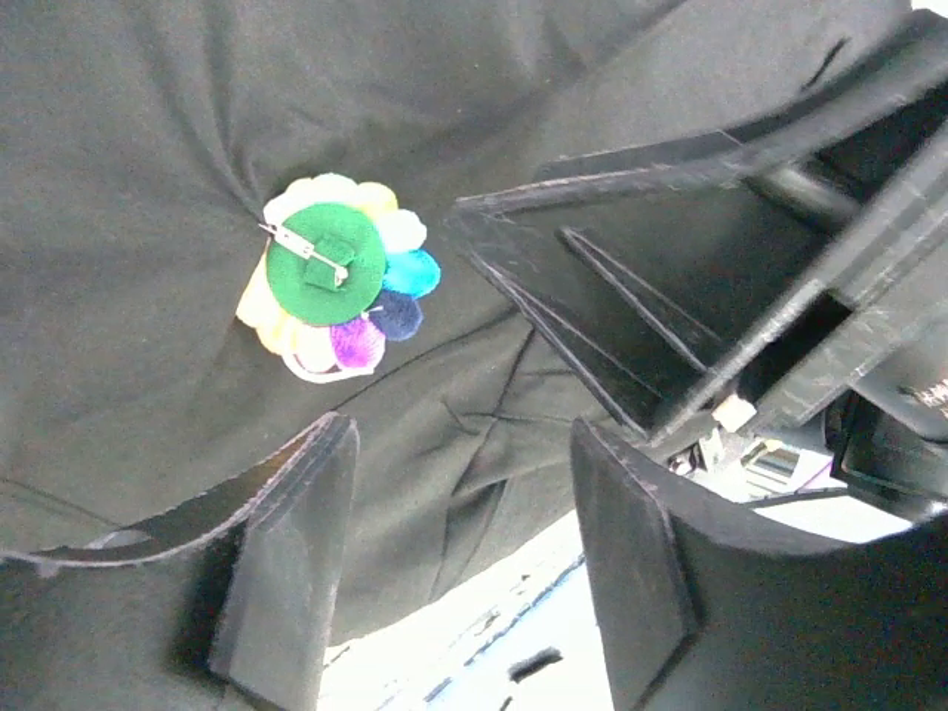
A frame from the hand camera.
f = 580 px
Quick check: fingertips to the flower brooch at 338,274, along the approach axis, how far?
approx. 6.6 cm
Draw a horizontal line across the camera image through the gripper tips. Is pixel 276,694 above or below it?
below
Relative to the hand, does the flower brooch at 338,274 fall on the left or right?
left
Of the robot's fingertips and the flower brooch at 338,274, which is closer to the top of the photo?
the flower brooch at 338,274
